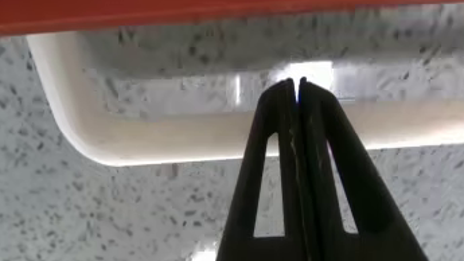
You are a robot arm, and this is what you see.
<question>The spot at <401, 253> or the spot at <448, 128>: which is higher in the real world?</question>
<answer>The spot at <401, 253></answer>
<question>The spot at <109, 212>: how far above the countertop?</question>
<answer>0.000m</answer>
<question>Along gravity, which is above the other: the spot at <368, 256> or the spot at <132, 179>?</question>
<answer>The spot at <368, 256></answer>
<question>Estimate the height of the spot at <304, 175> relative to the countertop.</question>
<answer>0.068m</answer>
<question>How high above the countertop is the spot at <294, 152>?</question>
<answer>0.061m</answer>
